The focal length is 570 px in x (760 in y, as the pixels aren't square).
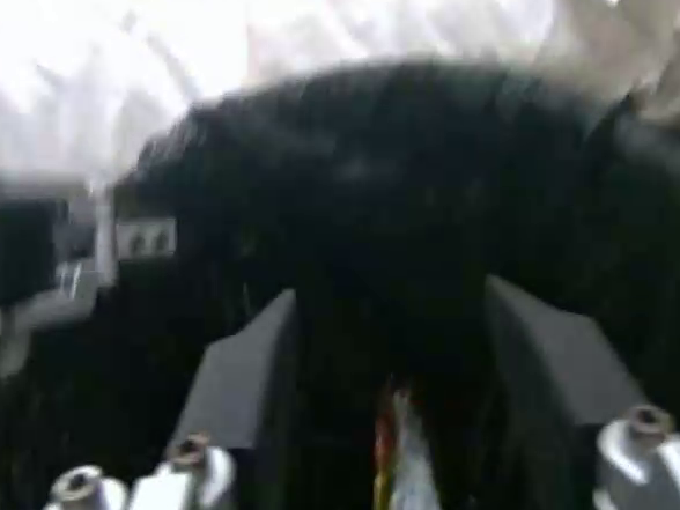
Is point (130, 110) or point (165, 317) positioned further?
point (130, 110)

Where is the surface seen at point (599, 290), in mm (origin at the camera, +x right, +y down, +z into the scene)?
(104, 11, 226)

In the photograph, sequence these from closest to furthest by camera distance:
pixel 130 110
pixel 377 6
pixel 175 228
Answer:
pixel 175 228
pixel 130 110
pixel 377 6

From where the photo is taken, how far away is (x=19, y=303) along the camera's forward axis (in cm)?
18.3

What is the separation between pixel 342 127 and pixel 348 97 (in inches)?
0.41

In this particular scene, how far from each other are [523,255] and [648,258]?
0.179ft

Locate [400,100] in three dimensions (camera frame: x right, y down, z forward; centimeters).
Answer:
(2.7, -5.2, 25.3)

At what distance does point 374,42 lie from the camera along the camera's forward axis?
2.150ft

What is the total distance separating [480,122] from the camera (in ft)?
0.795

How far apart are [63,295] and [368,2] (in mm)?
523

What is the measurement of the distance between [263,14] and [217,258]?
0.384 metres

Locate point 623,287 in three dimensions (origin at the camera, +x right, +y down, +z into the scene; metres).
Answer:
(0.109, 0.009, 0.216)

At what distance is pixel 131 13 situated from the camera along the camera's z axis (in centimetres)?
54.6

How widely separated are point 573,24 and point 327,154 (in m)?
0.625

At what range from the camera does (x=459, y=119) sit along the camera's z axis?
24.6 centimetres

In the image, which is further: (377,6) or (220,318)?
(377,6)

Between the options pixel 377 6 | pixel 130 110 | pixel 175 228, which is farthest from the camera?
pixel 377 6

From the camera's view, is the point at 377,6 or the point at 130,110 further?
the point at 377,6

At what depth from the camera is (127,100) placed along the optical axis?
540mm

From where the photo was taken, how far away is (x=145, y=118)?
1.794 feet

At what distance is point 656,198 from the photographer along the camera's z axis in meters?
0.197

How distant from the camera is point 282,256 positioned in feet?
0.908

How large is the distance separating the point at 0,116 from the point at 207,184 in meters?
0.332
